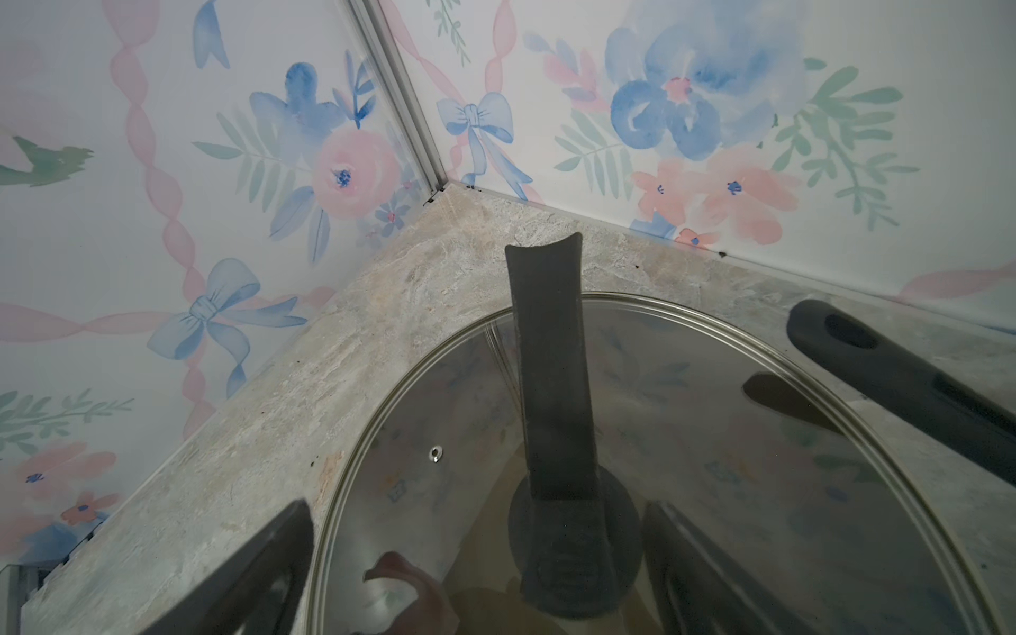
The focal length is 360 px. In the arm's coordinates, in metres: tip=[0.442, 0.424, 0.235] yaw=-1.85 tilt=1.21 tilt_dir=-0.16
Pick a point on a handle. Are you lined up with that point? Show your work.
Handle: at (841, 353)
Where the gripper would land if it went straight down: (577, 605)
Gap right in the picture ≈ 0.164 m
Gap up in the picture ≈ 0.089 m
Picture right, in the arm's axes = (cos(yaw), sin(yaw)) = (cos(-1.85), sin(-1.85)) = (-0.276, -0.961)
Picture up, in the arm's axes = (-sin(yaw), cos(yaw)) = (0.961, -0.276)
Move = gap right × picture right + gap up × picture up = 0.164 × (-0.276, -0.961) + 0.089 × (0.961, -0.276) = (0.040, -0.182) m
New position = tip + move = (0.442, 0.424) + (0.040, -0.182) = (0.482, 0.242) m
Length of the move = √(0.040² + (-0.182)²) = 0.186 m
Lined up (within 0.02 m)? 0.186 ≥ 0.02, so no
